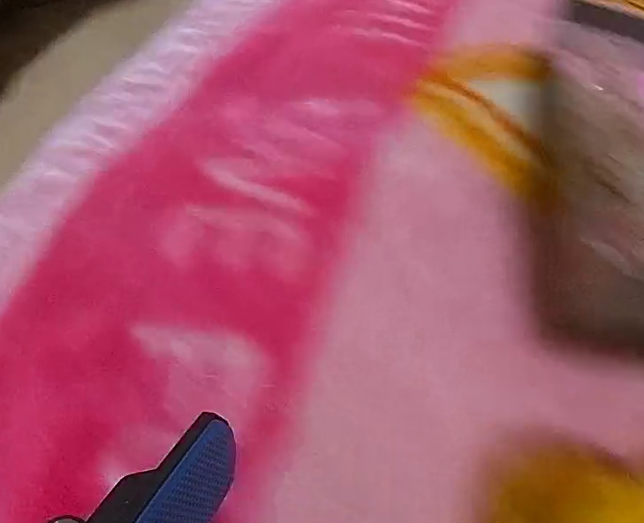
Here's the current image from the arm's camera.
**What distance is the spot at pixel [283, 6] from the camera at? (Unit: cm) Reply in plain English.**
The distance from the camera to the spot at pixel [283, 6] is 33.3 cm.

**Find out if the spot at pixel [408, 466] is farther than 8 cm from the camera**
yes

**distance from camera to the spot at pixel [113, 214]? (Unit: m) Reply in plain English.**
From where the picture was taken, the spot at pixel [113, 214] is about 0.211 m away.

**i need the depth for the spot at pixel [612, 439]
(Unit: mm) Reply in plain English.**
The range from the camera to the spot at pixel [612, 439] is 146 mm.

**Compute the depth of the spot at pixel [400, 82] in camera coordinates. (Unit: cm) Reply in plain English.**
Measured from the camera, the spot at pixel [400, 82] is 27.6 cm away.

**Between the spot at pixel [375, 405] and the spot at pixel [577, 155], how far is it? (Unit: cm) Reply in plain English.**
The spot at pixel [577, 155] and the spot at pixel [375, 405] are 11.6 cm apart.

